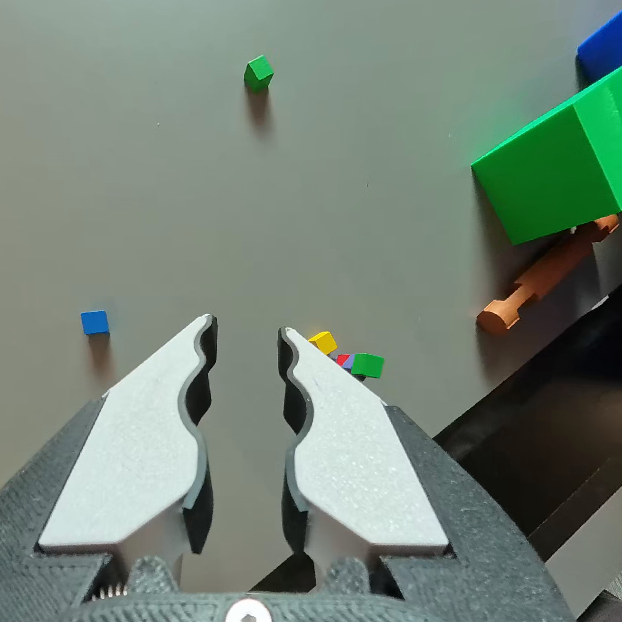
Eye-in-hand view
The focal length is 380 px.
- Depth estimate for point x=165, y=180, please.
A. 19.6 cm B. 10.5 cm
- A.
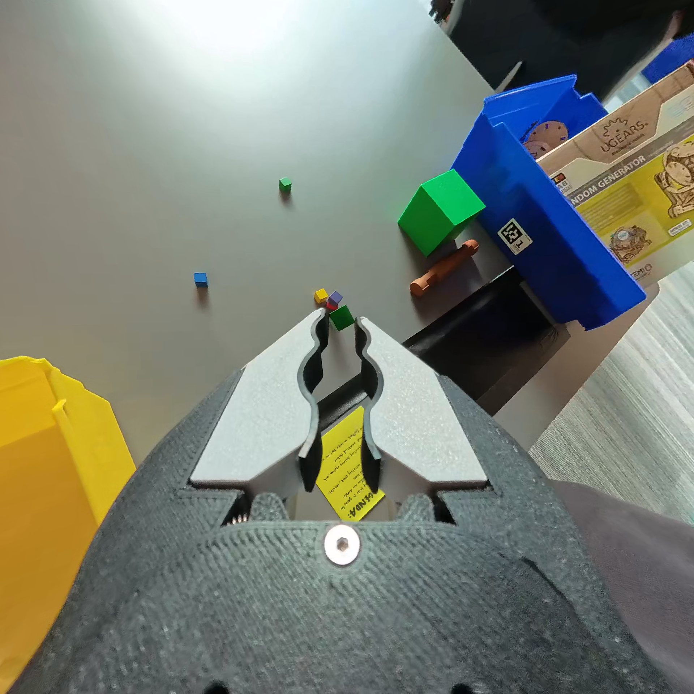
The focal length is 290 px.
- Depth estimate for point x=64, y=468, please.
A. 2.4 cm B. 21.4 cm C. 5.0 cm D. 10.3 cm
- B.
